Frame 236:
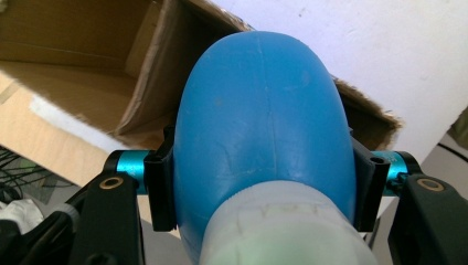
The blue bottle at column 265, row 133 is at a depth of 7.2 cm.
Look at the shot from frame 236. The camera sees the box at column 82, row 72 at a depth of 22.7 cm.
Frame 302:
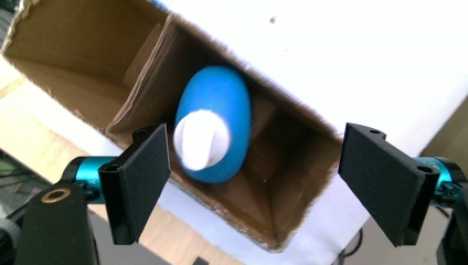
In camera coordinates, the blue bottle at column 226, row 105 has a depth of 15.6 cm.
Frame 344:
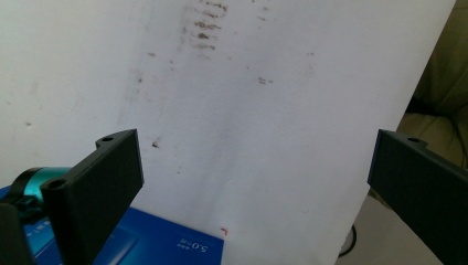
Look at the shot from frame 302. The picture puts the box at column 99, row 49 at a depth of 26.5 cm.
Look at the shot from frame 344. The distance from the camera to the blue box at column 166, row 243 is 26.1 cm.
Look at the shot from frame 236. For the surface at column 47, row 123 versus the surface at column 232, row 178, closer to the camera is the surface at column 232, row 178.
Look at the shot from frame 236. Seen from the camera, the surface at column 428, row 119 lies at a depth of 28.8 cm.
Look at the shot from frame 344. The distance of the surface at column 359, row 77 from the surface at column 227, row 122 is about 15.4 cm.
